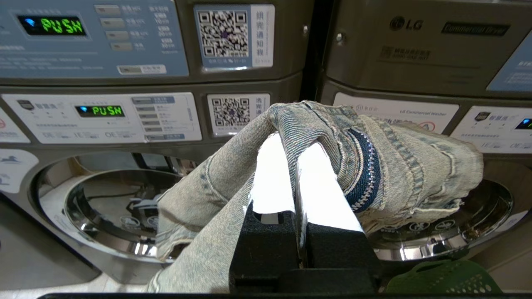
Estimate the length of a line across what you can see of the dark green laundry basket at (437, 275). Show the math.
Real size: about 33.5 cm
Edge pixels: (394, 276), (489, 275)
Apparent size = sqrt((489 - 394)^2 + (276 - 275)^2) = 95 px
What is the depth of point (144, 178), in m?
0.595
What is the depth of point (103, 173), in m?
0.564
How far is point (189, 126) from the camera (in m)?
0.460
